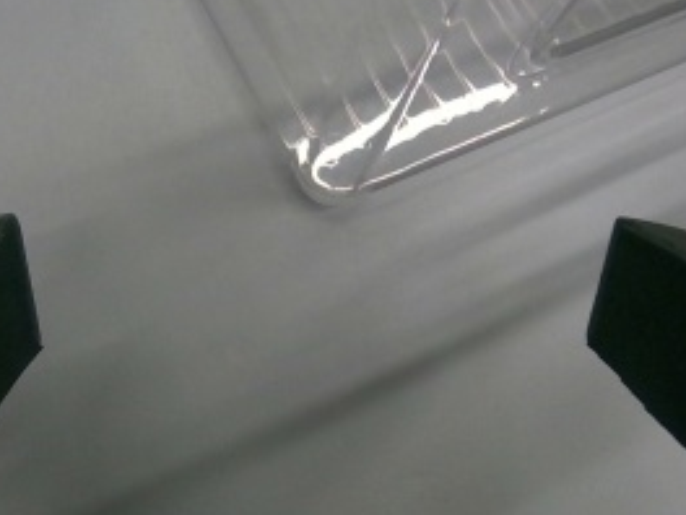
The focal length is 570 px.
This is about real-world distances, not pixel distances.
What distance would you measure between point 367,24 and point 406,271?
108 millimetres

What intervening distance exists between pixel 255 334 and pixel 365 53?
0.127 m

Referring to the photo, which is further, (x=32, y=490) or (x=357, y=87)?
(x=357, y=87)

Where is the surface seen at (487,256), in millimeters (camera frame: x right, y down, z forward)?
(55, 0, 225)

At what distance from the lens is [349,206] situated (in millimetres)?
213

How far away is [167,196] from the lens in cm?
19.0

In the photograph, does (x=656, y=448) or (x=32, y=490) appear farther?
(x=656, y=448)

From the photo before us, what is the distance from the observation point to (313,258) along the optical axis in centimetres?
20.2

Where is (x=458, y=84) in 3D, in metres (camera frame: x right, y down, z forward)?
(0.049, -0.075, 0.251)

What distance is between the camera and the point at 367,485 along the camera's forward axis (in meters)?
0.184

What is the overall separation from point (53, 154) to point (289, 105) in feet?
0.287

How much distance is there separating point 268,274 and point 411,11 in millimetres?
138

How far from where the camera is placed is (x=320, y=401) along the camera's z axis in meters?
0.186

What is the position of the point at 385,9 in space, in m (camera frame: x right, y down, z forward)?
(0.018, -0.107, 0.247)

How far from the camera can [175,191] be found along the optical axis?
0.191 m

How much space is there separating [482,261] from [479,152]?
5.0cm

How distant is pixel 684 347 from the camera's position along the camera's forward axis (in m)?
0.082

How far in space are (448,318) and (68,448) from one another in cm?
13.4

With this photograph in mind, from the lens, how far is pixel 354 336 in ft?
0.642

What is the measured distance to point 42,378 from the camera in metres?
0.162
